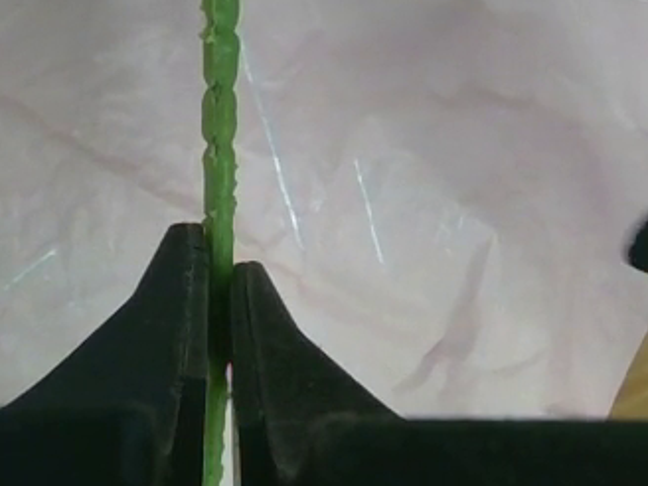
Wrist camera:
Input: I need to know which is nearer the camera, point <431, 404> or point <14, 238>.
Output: point <14, 238>
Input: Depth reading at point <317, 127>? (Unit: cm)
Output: 34.7
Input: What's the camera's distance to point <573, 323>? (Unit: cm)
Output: 40.5
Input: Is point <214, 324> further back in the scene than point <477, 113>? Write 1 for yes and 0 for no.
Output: 0
